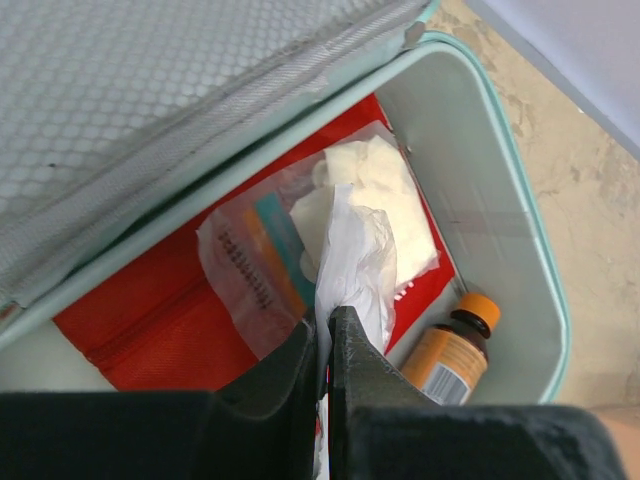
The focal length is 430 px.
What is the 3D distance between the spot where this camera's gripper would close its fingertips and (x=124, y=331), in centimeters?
8.6

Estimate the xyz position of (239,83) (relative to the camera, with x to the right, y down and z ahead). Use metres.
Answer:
(-0.022, -0.044, 0.123)

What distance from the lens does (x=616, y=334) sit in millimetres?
509

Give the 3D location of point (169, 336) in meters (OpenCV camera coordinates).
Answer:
(-0.062, 0.040, 0.182)

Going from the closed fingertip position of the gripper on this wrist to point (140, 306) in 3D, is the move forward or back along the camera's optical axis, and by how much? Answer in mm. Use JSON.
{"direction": "forward", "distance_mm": 28}

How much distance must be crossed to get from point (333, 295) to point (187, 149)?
6.5 cm

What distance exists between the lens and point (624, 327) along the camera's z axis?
52.3 centimetres

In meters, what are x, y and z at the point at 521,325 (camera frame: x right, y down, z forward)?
(0.137, 0.058, 0.280)

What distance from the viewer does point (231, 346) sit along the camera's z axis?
7.72 inches

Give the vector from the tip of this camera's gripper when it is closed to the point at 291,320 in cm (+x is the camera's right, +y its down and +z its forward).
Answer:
(-1.8, 1.3, 6.3)

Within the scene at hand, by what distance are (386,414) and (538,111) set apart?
42.7 cm

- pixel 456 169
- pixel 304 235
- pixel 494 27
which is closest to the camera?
pixel 304 235

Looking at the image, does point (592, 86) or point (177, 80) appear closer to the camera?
point (177, 80)

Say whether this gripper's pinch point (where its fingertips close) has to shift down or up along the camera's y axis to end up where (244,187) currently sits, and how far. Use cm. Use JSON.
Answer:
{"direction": "up", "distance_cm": 5.0}

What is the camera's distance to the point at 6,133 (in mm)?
98

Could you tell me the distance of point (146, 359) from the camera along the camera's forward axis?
0.587ft

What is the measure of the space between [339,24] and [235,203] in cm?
8.7

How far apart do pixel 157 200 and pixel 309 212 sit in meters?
0.100

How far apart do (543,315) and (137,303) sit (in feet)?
0.768

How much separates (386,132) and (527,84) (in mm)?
226

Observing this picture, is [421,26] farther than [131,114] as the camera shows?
Yes

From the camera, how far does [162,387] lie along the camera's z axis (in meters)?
0.183

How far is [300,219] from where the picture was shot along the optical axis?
0.694 ft

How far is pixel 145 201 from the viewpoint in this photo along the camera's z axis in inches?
4.44

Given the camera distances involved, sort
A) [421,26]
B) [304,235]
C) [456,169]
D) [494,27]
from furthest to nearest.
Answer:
[494,27] > [456,169] > [304,235] > [421,26]

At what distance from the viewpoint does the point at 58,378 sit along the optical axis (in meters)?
0.172

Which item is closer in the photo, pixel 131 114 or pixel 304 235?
pixel 131 114
